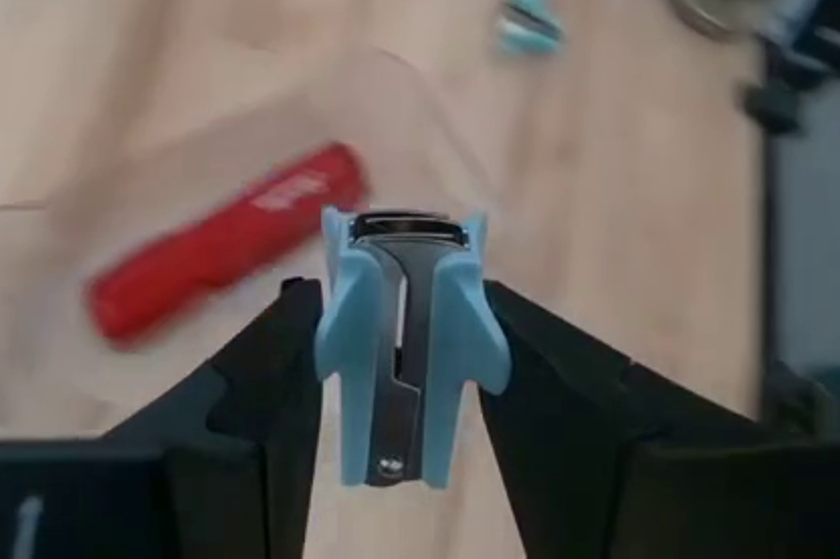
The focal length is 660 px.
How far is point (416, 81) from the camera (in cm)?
46.6
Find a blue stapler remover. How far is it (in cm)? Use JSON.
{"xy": [410, 340], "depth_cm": 10.1}
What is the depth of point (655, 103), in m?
0.503
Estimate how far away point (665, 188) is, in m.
0.481
